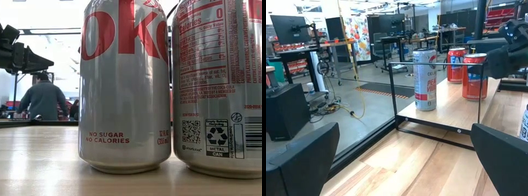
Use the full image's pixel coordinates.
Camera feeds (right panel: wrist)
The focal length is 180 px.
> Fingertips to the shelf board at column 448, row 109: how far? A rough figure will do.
0.37 m
